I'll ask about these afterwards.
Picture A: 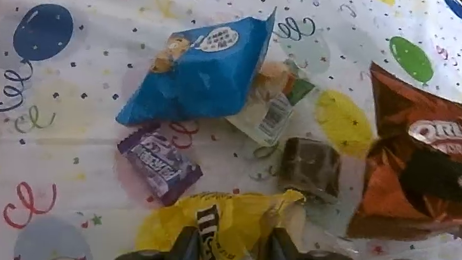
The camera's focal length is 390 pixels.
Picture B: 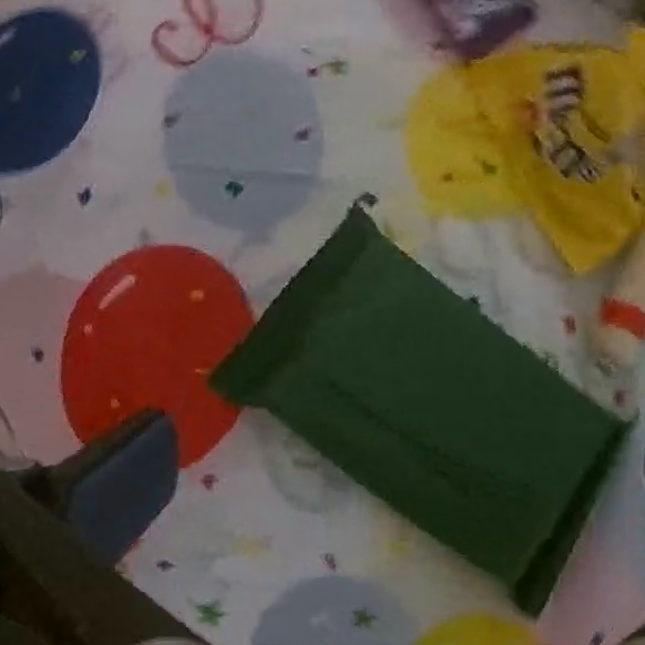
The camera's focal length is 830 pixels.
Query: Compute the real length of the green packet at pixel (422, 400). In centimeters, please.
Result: 8.8 cm.
